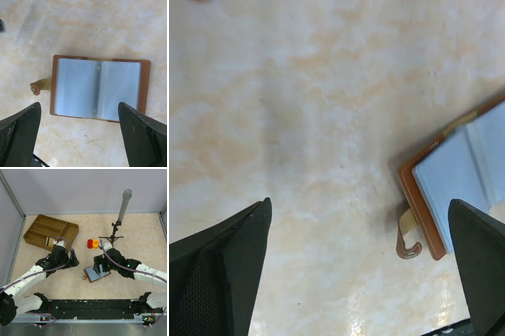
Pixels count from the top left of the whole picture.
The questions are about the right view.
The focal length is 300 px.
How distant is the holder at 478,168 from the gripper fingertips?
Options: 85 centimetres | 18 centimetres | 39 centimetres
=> 18 centimetres
